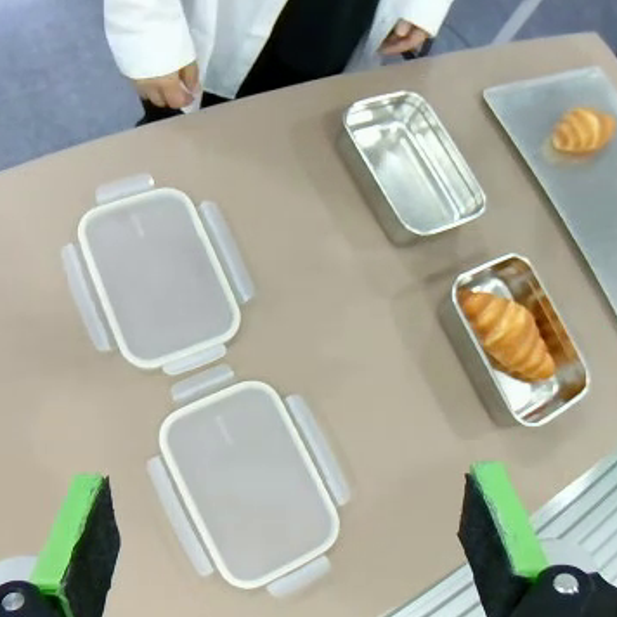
Q: Swiping on a touchscreen showing this image from the croissant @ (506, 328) straight over to the lid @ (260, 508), would the swipe go left or right?
A: Left.
Q: Suppose the croissant gets nudged to the right in the picture; would it end up more centred?
A: No.
Q: Which way should the container @ (415, 179) slide to get farther from the centre of the photo, right or left?
A: Right.
Q: If you covered the half of the photo that doesn't show the container @ (415, 179), which half would stay visible, right or left?
A: Right.
